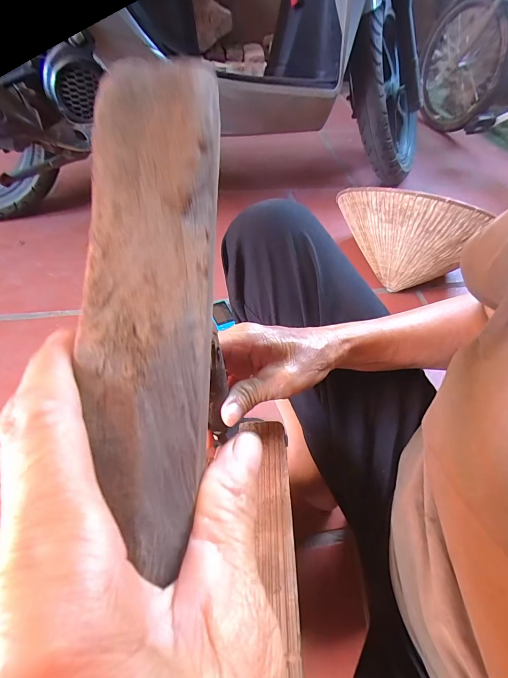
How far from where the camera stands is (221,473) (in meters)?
0.105

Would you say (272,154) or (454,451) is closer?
(454,451)

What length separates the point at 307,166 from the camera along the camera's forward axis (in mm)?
1272

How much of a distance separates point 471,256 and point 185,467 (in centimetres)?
30.6

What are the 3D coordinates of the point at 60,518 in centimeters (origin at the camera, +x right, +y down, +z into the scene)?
(-3.8, 3.5, 6.5)

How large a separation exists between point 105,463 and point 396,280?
83.6 cm

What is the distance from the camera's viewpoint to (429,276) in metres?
0.778

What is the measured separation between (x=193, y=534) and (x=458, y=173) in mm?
1578

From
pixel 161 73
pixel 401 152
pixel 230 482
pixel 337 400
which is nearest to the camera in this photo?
pixel 230 482

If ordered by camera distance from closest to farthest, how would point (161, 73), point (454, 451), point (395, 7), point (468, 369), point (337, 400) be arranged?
1. point (161, 73)
2. point (454, 451)
3. point (468, 369)
4. point (337, 400)
5. point (395, 7)

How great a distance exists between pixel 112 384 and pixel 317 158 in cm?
138.5

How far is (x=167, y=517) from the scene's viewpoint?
9.3 centimetres

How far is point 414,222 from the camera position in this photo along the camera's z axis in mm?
674

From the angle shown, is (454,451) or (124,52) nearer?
(454,451)

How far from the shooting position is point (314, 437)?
14.96 inches

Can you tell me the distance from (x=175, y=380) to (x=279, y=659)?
22.1 centimetres

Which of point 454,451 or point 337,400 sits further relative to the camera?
point 337,400

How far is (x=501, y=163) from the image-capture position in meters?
1.321

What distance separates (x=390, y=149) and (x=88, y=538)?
3.854ft

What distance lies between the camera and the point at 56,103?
0.739 metres

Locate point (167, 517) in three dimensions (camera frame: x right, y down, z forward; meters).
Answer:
(-0.025, 0.050, 0.093)

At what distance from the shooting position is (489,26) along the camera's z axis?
4.099 feet

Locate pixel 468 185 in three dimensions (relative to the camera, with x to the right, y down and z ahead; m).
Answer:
(0.805, -0.577, 1.236)
